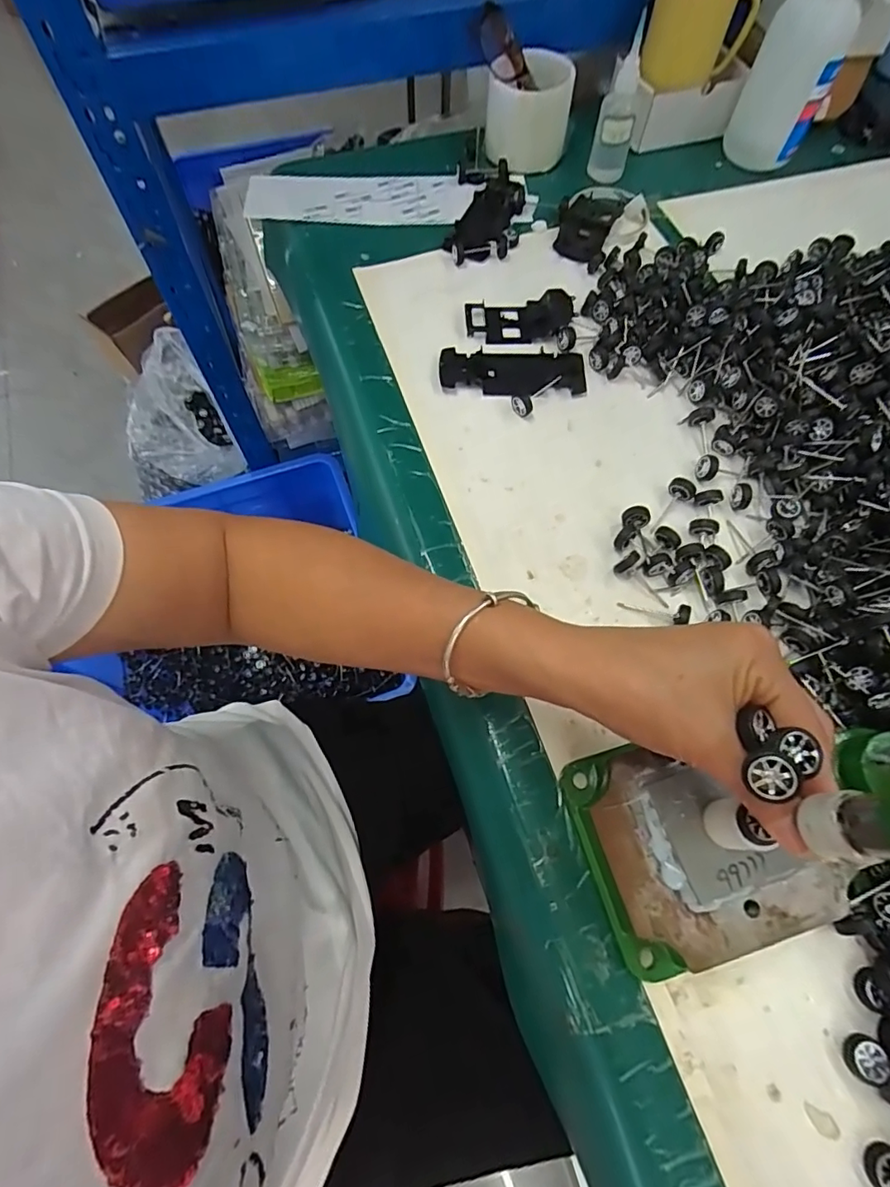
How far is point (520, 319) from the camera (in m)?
0.48
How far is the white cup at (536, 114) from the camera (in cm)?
56.2
